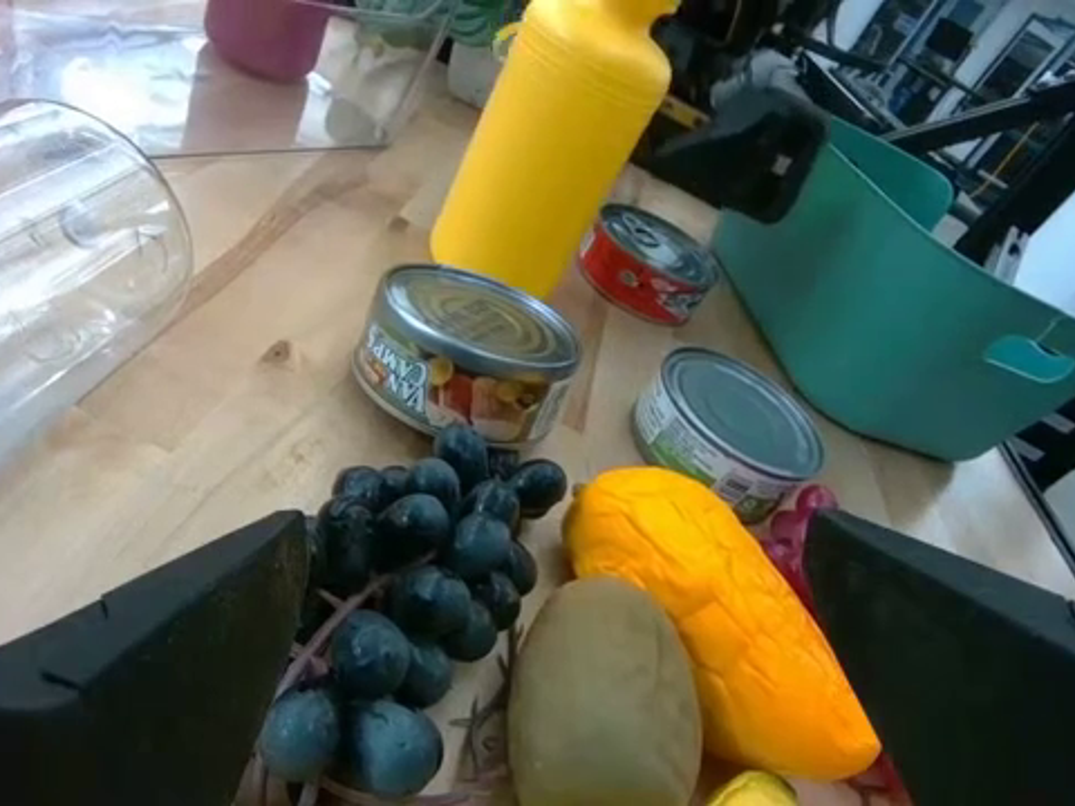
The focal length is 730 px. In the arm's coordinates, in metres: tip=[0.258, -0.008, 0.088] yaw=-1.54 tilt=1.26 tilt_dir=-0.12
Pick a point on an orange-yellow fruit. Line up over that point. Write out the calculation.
Orange-yellow fruit: pixel (657, 536)
Going straight down, the gripper lands at: (408, 740)
Gap right in the image: about 0.072 m
Gap up in the image: about 0.076 m
Image right, in the arm's axes = (cos(yaw), sin(yaw)) = (cos(-1.54), sin(-1.54)) = (0.031, -1.000)
Image up, in the arm's axes = (-sin(yaw), cos(yaw)) = (1.000, 0.031)
Move = gap right * image right + gap up * image up = 0.072 * (0.031, -1.000) + 0.076 * (1.000, 0.031) = (0.078, -0.070) m
Target = tip + move = (0.258, -0.008) + (0.078, -0.070) = (0.336, -0.078) m
Length of the move = sqrt(0.078^2 + (-0.070)^2) = 0.105 m
Lined up before moving (within 0.02 m)? 0.105 >= 0.02, so no
